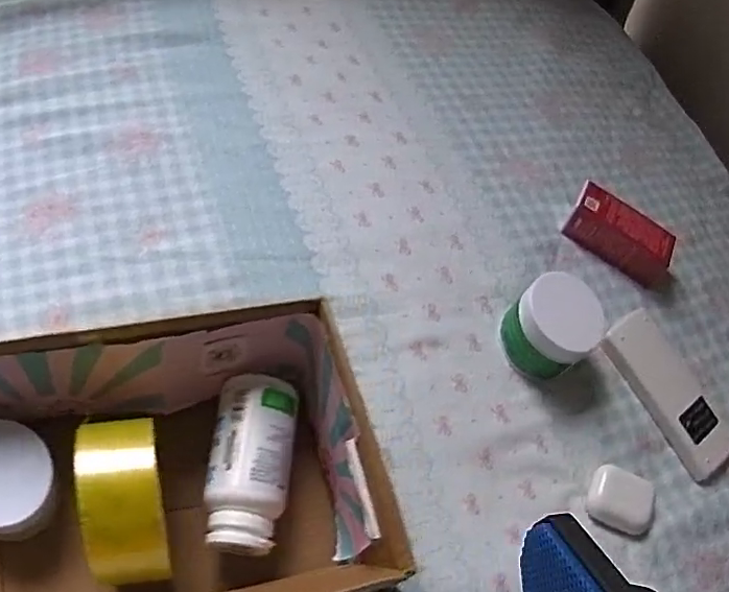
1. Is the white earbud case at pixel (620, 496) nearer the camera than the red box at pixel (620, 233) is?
Yep.
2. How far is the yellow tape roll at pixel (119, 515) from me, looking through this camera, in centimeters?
29.7 centimeters.
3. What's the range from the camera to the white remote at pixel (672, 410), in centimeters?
50.3 centimeters.
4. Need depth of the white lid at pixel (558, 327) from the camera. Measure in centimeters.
47.2 centimeters.
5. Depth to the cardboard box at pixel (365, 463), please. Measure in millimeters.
340 millimeters.
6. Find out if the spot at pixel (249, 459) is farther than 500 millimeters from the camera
Nope.
